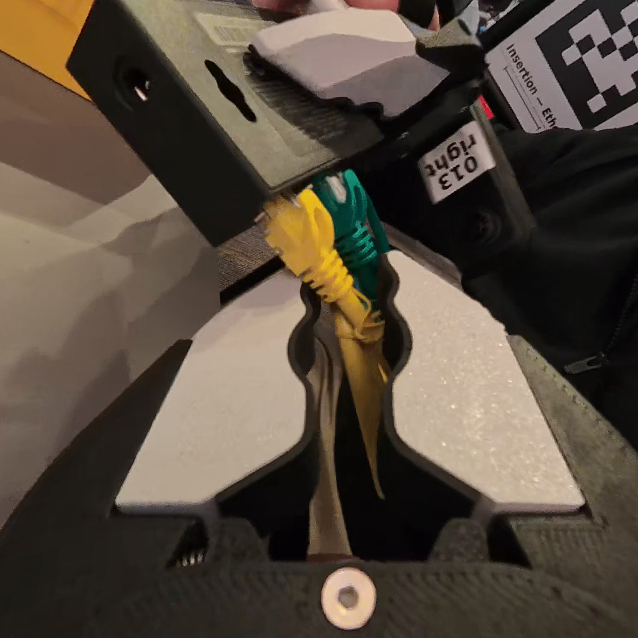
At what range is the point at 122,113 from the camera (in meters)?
0.100

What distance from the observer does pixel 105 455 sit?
2.89 inches

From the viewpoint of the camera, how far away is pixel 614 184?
36.1 centimetres

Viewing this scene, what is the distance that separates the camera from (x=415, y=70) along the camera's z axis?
146 mm

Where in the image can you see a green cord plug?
(355, 220)

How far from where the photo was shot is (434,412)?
0.076m

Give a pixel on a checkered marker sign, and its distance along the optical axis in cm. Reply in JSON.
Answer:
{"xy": [619, 46], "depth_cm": 52.4}

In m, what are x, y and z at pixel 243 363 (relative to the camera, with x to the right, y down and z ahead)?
(-0.014, 0.008, 0.089)

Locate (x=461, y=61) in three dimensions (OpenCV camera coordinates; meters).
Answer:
(0.057, -0.101, 0.161)

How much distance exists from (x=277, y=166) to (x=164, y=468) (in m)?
0.067

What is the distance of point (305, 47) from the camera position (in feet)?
0.375

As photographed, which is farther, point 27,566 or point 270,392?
point 270,392

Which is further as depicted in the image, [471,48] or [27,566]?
[471,48]

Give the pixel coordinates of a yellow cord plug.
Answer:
[304, 232]

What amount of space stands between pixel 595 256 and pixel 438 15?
247 mm

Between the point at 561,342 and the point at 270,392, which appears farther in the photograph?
the point at 561,342

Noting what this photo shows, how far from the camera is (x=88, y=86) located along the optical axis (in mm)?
101

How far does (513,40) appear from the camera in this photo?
0.564 m

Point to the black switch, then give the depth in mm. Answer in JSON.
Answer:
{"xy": [191, 119], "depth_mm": 93}

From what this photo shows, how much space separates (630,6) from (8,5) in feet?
2.156

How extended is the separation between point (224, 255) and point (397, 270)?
0.914ft
